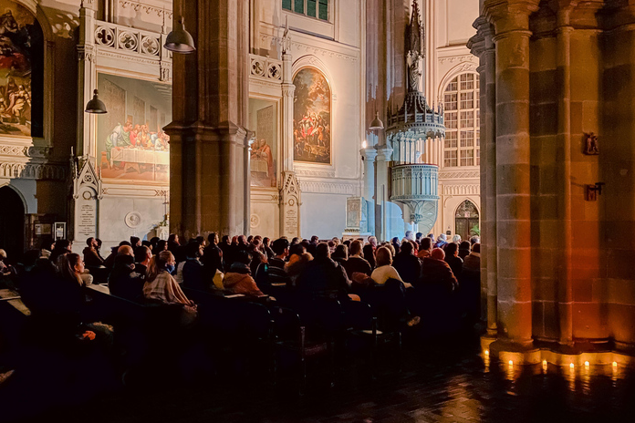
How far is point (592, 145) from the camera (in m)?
6.125
